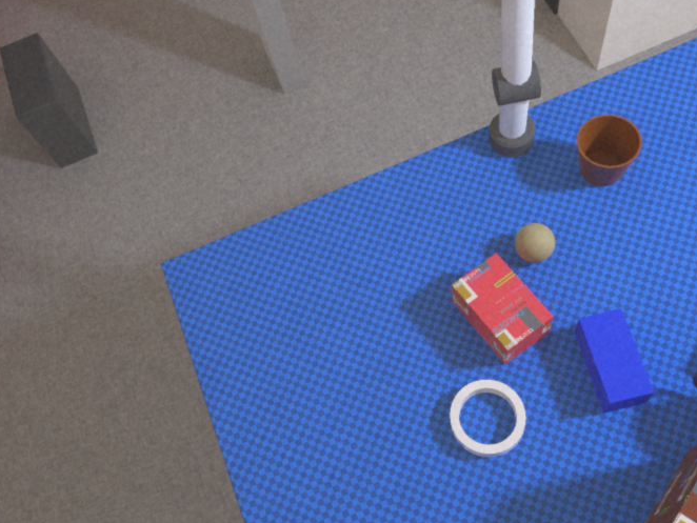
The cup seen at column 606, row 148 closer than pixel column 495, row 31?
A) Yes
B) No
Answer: A)
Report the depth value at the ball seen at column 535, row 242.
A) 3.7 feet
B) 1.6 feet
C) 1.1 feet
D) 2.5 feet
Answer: A)
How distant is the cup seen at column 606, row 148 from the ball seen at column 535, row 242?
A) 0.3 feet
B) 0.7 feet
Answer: B)
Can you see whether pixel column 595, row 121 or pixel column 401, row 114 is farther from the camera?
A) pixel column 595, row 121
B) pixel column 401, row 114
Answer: B)
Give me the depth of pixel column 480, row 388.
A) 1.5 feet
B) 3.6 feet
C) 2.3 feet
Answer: B)
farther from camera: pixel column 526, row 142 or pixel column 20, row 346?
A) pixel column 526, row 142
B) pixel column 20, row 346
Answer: B)
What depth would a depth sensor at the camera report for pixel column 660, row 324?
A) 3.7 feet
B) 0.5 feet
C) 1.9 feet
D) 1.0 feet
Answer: A)
